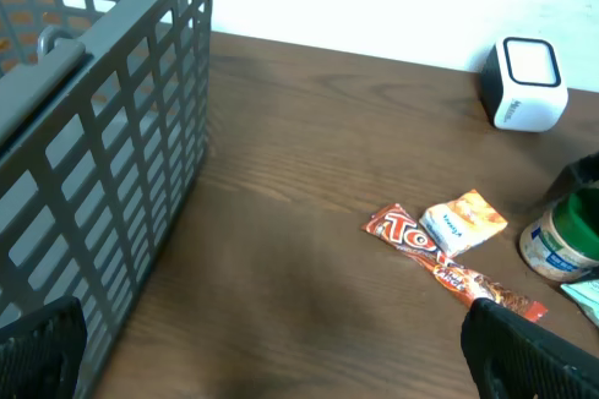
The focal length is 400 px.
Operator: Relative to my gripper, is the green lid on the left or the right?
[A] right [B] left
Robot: A
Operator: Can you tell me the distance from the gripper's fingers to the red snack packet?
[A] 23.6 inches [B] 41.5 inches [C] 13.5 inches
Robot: C
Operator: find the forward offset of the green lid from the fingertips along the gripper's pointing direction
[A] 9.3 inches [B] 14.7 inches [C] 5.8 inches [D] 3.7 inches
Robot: A
